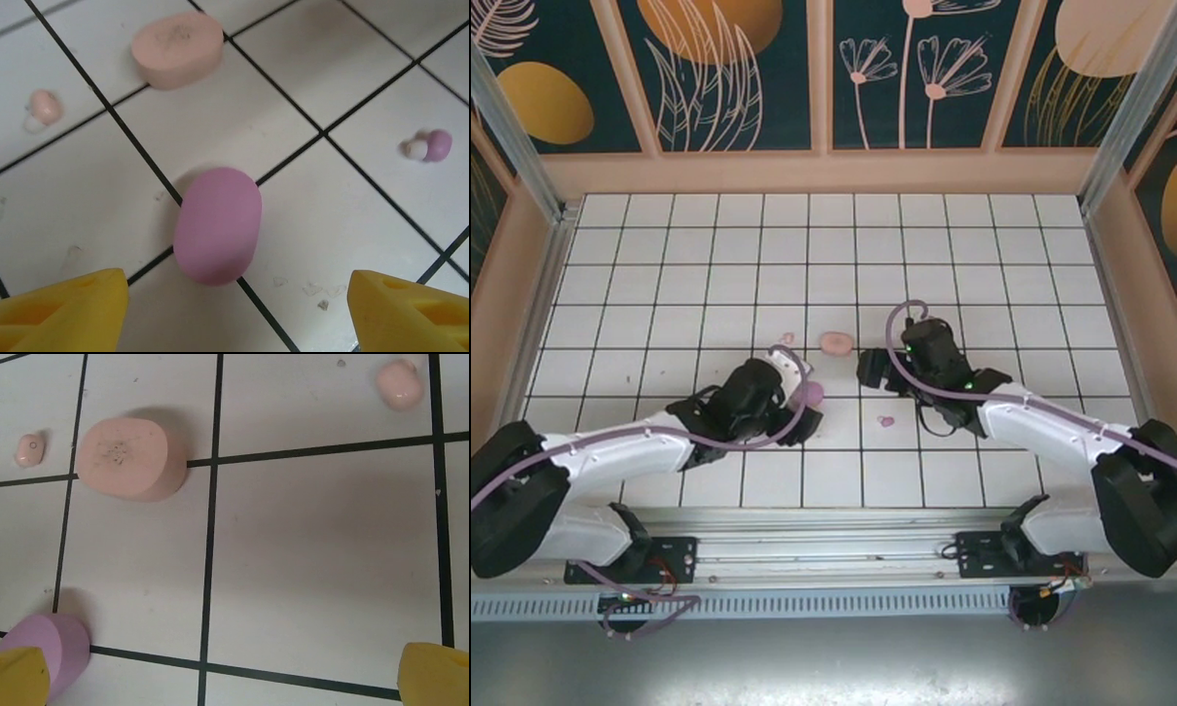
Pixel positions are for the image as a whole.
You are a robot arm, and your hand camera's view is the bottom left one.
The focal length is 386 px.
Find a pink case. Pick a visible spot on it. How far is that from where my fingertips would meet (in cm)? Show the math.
Where the fingertips would meet: pixel (222, 664), depth ≈ 9.3 cm
Pink case: pixel (131, 458), depth ≈ 18.5 cm
Ahead = object depth - fingertip depth = 18.5 - 9.3 = 9.2 cm
Right of the fingertips ≈ -4.2 cm
Down from the fingertips ≈ -6.6 cm
Total distance = √(ahead² + right² + down²) = √(9.2² + (-4.2)² + (-6.6)²) = 12.1 cm
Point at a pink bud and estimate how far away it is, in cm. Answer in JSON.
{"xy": [398, 383], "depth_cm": 15.3}
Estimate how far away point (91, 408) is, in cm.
24.2
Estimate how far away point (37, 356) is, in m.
0.276
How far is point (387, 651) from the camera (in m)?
0.148
